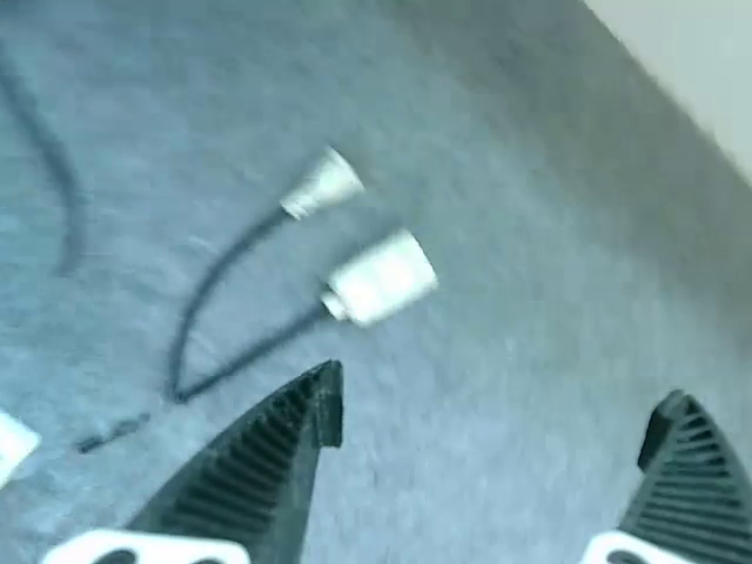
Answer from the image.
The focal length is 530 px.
Dragging the white rectangular outlet socket block seen at <19, 441> to the left in the image: toward the centre or away from the centre?
Options: toward the centre | away from the centre
away from the centre
Which side of the white rectangular outlet socket block seen at <19, 441>, left or right from the camera's view, can a gripper come in from sideways with no risk of bumping the white plug seen at <393, 275>?
Options: right | left
left
If you slide a card upward over the picture from the bottom, which of the white rectangular outlet socket block seen at <19, 441> or the white plug seen at <393, 275> disappears sooner?
Options: the white rectangular outlet socket block | the white plug
the white rectangular outlet socket block
If the items were numbered upward starting from the bottom of the picture, which of the white rectangular outlet socket block seen at <19, 441> or the white plug seen at <393, 275> gets the larger number?
Options: the white rectangular outlet socket block | the white plug
the white plug
